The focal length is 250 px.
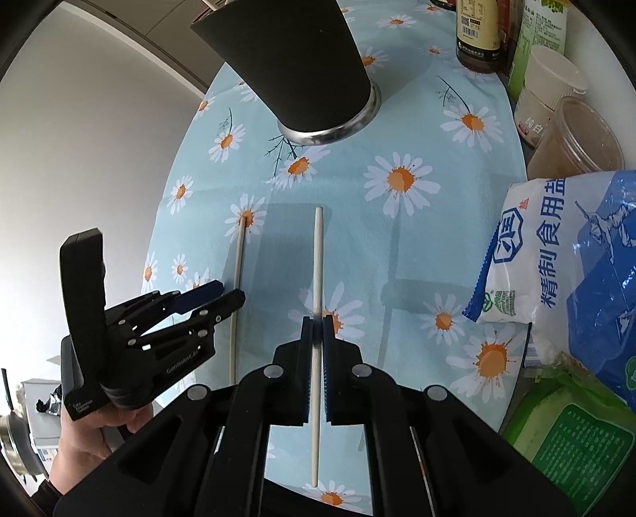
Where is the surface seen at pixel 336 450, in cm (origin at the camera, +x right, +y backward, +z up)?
(1.9, -16.9, -16.4)

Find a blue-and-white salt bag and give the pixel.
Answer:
(565, 259)

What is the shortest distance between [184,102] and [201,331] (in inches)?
68.31

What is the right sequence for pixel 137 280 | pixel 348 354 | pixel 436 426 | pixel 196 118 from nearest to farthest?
pixel 436 426, pixel 348 354, pixel 196 118, pixel 137 280

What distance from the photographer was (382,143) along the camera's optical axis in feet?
0.647

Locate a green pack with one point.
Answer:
(572, 434)

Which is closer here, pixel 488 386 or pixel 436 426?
pixel 436 426

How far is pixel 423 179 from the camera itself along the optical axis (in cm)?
17.8

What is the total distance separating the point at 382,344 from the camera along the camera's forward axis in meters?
0.173

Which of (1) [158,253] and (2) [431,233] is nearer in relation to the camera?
(2) [431,233]

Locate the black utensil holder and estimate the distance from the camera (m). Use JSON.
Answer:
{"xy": [294, 68], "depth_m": 0.137}

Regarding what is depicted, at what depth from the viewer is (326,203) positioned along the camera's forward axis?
0.210 meters

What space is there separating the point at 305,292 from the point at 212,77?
1.669 meters

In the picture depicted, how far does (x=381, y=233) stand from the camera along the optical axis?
0.186 meters

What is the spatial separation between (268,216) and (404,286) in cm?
14.0

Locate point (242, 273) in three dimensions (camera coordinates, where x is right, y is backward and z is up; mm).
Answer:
(-72, -234, -9)

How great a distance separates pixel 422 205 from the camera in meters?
0.176

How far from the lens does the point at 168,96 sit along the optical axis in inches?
42.21

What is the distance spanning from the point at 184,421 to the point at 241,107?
0.369 metres

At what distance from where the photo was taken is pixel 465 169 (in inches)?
6.45
